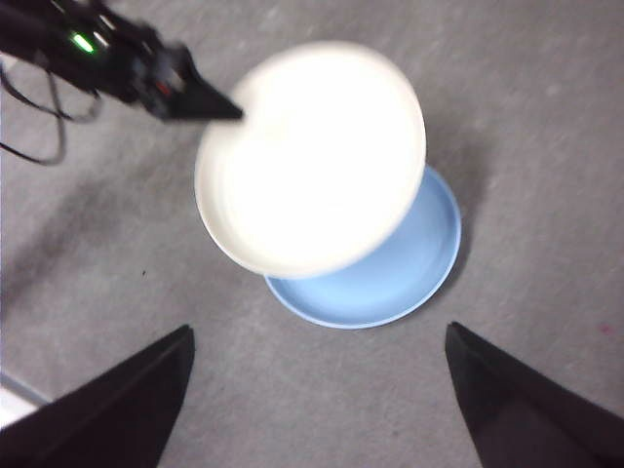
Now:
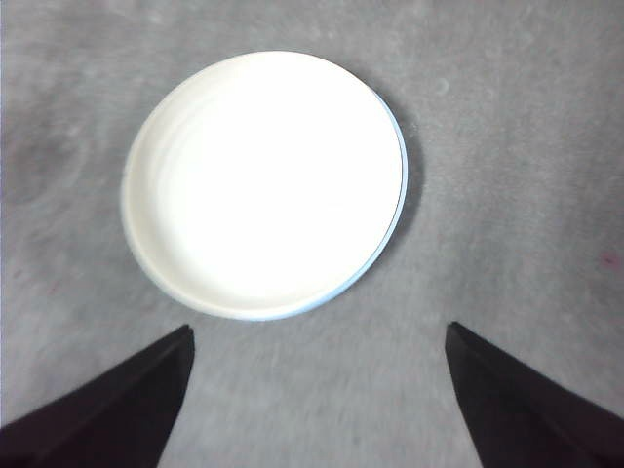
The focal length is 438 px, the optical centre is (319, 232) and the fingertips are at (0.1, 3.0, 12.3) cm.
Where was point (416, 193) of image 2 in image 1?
[463, 259]
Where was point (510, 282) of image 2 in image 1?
[527, 334]
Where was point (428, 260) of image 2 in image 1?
[466, 309]
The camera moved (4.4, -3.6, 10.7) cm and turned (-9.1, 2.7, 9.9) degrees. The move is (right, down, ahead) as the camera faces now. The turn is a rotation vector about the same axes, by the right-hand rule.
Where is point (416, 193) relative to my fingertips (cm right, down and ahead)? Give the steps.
In image 1: (463, 259)
Lens distortion: small
Without the rotation = (463, 259) rotated by (9.1, -2.7, -9.9) degrees = (438, 166)
Disparity in y = 166 - 193 = -27 px
Pixels from centre = 166 - 232 = -66 px
Depth = (focal length * move down - pixels from centre * move ahead) / disparity = (438 * (-3.6) - (-66) * 10.7) / (-27) = (-1576.8 - (-706.2)) / (-27) = -870.6 / (-27) = 32.2 cm
Right of the camera = (x - centre x) * depth / focal length = (416 - 319) * 32.2 / 438 = 7.1 cm
Down from the camera = (y - centre y) * depth / focal length = (193 - 232) * 32.2 / 438 = -2.9 cm
From the fingertips = (right, down, depth) - fingertips = (7.1, -2.9, 32.2) - (0.1, 3.0, 12.3) = (7.0, -5.9, 19.9) cm
Would closing now pinch that exact spot? no
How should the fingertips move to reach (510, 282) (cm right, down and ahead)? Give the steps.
In image 1: (527, 334)
Lens distortion: small
Without the rotation = (527, 334) rotated by (9.1, -2.7, -9.9) degrees = (507, 228)
Disparity in y = 228 - 282 = -54 px
Pixels from centre = 228 - 232 = -4 px
Depth = (focal length * move down - pixels from centre * move ahead) / disparity = (438 * (-3.6) - (-4) * 10.7) / (-54) = (-1576.8 - (-42.8)) / (-54) = -1534 / (-54) = 28.4 cm
Right of the camera = (x - centre x) * depth / focal length = (510 - 319) * 28.4 / 438 = 12.4 cm
Down from the camera = (y - centre y) * depth / focal length = (282 - 232) * 28.4 / 438 = 3.2 cm
From the fingertips = (right, down, depth) - fingertips = (12.4, 3.2, 28.4) - (0.1, 3.0, 12.3) = (12.3, 0.2, 16.1) cm
Would closing now pinch that exact spot? no
